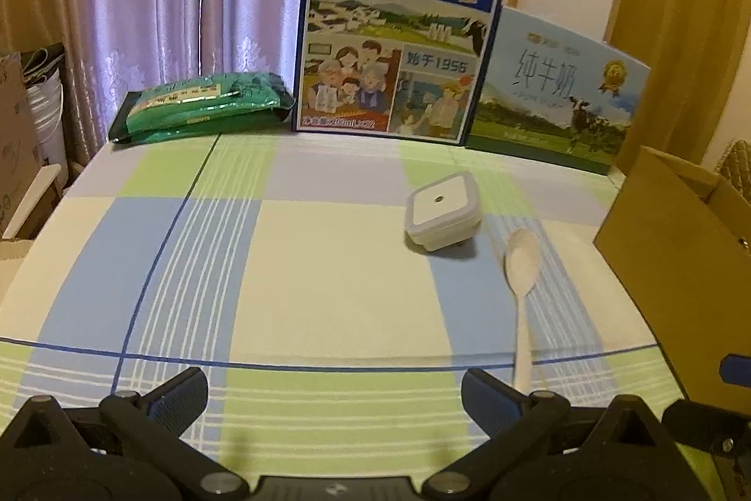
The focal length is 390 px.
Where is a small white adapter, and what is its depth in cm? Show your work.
Location: (443, 216)
Opposite edges: (404, 227), (479, 200)
Size in pixels = sqrt((479 - 404)**2 + (227 - 200)**2) = 80 px
True size ~ 6.5 cm
Distance = focal length * true size / size in pixels = 390 * 6.5 / 80 = 31.7 cm
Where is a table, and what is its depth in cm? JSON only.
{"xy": [328, 276], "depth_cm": 29.3}
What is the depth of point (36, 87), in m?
0.830
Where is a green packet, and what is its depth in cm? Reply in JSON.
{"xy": [203, 106], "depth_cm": 40.4}
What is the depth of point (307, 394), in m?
0.225
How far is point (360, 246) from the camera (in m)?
0.320
